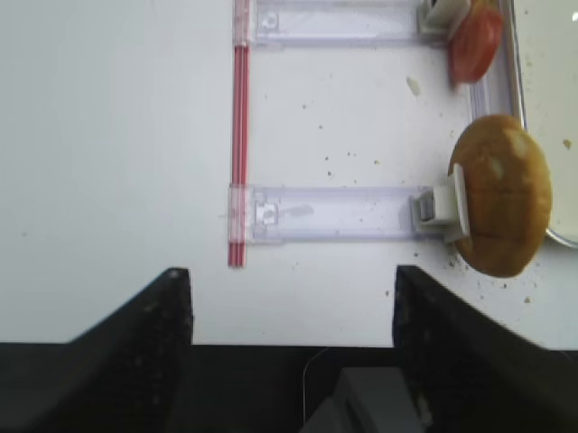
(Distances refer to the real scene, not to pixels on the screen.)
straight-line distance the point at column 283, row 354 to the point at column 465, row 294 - 0.315 m.
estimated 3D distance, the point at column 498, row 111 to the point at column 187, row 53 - 0.223 m.
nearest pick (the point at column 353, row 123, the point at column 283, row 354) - The point at column 353, row 123.
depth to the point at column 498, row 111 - 0.309 m.
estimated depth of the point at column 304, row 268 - 0.291 m.
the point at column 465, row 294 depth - 0.287 m.
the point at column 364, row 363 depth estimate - 0.321 m.
